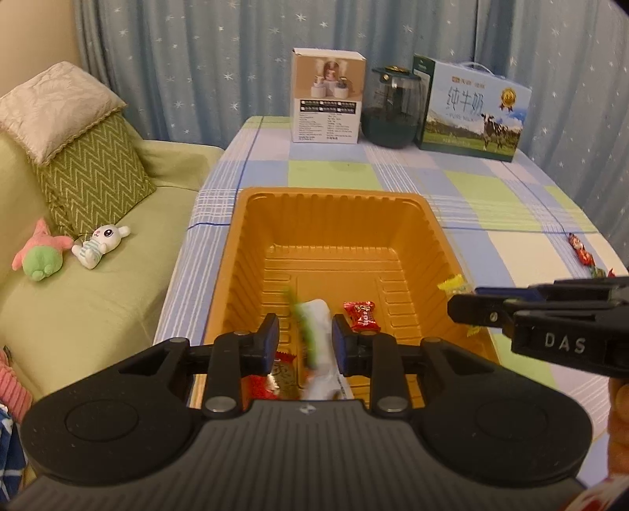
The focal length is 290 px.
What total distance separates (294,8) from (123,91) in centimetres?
82.0

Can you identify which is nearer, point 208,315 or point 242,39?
point 208,315

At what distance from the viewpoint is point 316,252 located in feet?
1.124

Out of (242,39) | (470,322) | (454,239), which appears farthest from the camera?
(242,39)

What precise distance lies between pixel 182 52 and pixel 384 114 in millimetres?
829

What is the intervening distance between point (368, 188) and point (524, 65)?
0.696m

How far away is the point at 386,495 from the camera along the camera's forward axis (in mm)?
35

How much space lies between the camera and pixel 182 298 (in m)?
0.289

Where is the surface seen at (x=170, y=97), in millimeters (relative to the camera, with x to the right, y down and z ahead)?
(-541, -598, 961)

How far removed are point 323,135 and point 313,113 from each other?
0.053 m

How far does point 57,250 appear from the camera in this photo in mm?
688

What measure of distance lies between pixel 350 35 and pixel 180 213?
0.786 metres

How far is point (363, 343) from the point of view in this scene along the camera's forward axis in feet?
0.337

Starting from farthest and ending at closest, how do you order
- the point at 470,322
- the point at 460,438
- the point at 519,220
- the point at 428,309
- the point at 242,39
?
the point at 242,39, the point at 519,220, the point at 428,309, the point at 470,322, the point at 460,438

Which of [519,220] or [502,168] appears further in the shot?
[502,168]

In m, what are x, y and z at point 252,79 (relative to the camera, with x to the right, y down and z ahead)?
(-0.184, -0.564, 0.856)

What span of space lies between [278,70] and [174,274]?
781 mm

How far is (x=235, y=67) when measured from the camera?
822mm

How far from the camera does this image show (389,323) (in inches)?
10.90

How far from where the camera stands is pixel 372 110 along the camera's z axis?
535mm

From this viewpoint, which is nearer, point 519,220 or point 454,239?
point 454,239

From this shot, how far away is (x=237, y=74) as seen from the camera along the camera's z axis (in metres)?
0.839

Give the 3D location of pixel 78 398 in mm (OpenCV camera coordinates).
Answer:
(-57, 37, 49)
